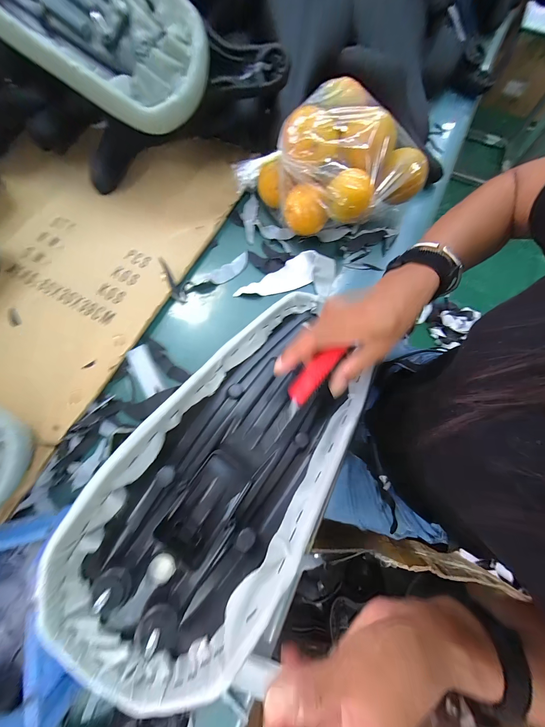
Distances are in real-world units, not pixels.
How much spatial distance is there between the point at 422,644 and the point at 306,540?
0.092 metres

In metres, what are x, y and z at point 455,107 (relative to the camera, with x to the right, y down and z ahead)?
(0.408, -0.573, 0.567)

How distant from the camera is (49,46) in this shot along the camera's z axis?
0.296 meters

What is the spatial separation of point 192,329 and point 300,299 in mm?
165

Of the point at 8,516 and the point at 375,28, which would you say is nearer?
the point at 8,516

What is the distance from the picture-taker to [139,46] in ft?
1.018

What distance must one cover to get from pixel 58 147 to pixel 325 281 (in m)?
0.540

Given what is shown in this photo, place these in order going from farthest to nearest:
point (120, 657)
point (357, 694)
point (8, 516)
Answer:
point (8, 516) > point (120, 657) > point (357, 694)

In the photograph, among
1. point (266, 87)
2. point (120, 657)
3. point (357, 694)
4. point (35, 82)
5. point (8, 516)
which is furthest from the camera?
point (35, 82)

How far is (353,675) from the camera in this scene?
0.499ft

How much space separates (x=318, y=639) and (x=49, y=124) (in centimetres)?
122.1

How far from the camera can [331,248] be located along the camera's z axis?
0.430m

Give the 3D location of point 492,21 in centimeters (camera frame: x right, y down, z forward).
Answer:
(53.7, -83.6, 62.1)

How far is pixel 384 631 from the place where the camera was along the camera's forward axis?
17.3cm

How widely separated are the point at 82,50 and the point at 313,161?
314 millimetres

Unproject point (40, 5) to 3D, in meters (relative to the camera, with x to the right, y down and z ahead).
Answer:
(-0.267, -0.412, 0.292)

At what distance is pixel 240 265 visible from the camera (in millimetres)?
409

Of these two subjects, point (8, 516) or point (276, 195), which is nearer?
point (8, 516)

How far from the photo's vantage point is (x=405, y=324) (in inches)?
8.72

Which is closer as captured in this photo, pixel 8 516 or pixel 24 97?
pixel 8 516

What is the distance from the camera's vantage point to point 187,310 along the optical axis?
382mm

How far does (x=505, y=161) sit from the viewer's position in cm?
175.3

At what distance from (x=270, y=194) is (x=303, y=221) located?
0.087 m
